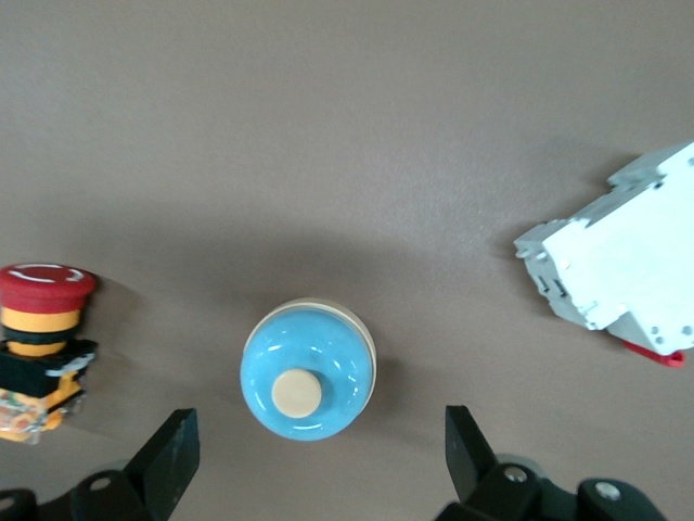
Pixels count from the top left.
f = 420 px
- the white circuit breaker at column 617, row 267 L-R distance from jaws (inches; positive means right): 4.6
- fingertip-to-red-and-yellow emergency button at column 37, row 338 displacement (inches; use signs: + is right and up and forward): [-5.0, 0.9, 1.0]
- the white circuit breaker at column 617, row 267 observed depth (inches): 6.5
